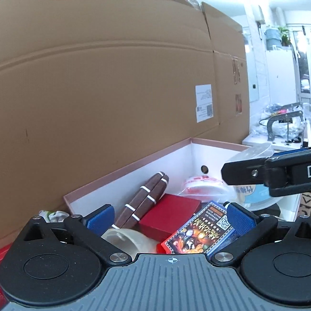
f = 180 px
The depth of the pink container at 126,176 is 30 cm.
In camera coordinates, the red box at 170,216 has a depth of 25 cm.
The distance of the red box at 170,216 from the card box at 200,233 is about 7 cm.
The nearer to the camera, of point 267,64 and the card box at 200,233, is the card box at 200,233.
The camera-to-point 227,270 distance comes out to 5 cm.
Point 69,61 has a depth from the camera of 20 cm.
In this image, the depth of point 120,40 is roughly 25 cm.
